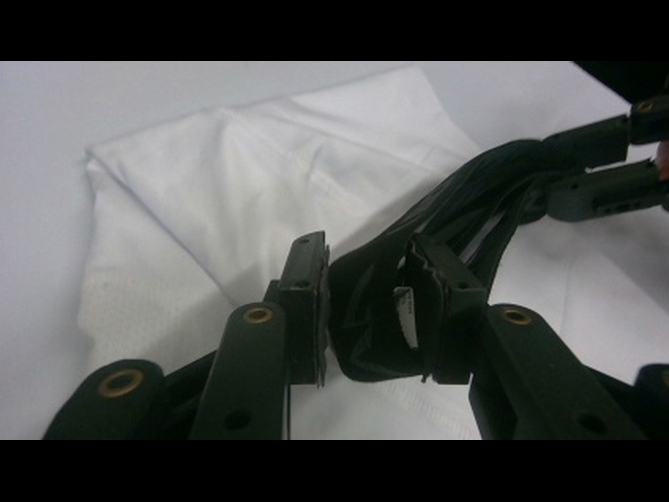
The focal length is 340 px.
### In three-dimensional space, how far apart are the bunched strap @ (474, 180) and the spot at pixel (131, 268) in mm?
153 mm

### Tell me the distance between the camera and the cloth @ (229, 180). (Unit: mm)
165 mm

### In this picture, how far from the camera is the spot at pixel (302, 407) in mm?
124 mm

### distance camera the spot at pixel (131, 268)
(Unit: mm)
133 mm

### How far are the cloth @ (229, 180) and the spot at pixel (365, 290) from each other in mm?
98 mm

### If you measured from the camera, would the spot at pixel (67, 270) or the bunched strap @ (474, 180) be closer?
the spot at pixel (67, 270)

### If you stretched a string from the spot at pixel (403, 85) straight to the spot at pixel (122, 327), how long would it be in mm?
225 mm

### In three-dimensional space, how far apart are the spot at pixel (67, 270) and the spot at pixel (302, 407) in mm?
101 mm

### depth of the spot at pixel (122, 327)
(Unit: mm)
122 mm

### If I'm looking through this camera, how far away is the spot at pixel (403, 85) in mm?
242 mm

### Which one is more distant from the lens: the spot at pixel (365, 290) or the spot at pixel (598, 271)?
the spot at pixel (598, 271)

